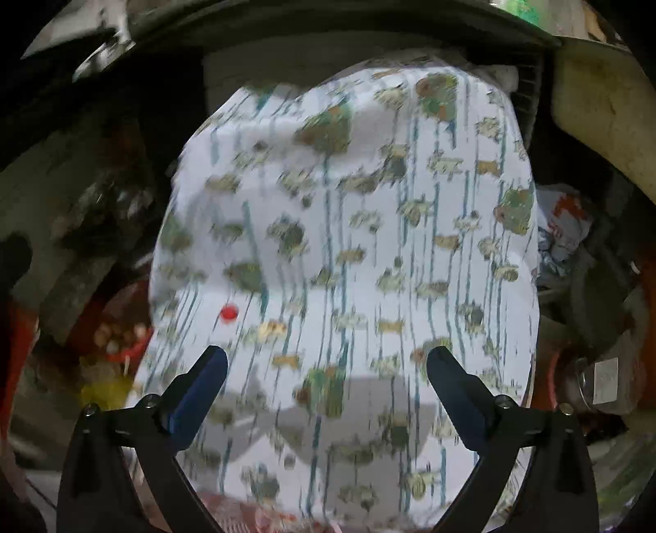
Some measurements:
Prompt: camera to the point located at <228, 312> distance pls
Use a full sentence.
Response: In camera coordinates, the point located at <228, 312> has a depth of 15.1 inches.

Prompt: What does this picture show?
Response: It shows a white cloth printed with trees and animals, with two dark gripper fingers in front of it and assorted items in the shadows around it.

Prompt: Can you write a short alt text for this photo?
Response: A robot gripper reaches over a patterned cloth surrounded by household clutter.

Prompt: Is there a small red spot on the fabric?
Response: Yes, there is.

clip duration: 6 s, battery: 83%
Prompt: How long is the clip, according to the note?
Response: 6 seconds

